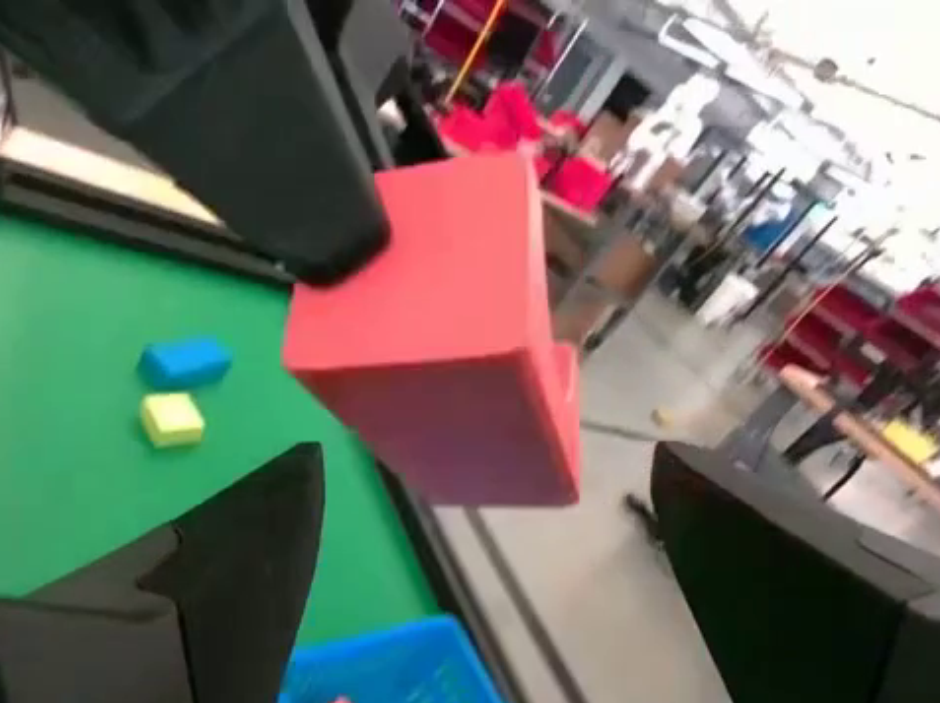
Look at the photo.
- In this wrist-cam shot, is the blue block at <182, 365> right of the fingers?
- No.
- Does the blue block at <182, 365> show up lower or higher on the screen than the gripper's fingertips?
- Higher.
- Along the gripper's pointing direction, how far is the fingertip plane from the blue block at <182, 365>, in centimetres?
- Approximately 31.8 cm.
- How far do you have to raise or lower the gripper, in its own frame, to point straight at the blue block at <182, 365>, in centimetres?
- Down: 10.6 cm.
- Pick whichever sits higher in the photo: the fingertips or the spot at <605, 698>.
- The fingertips.
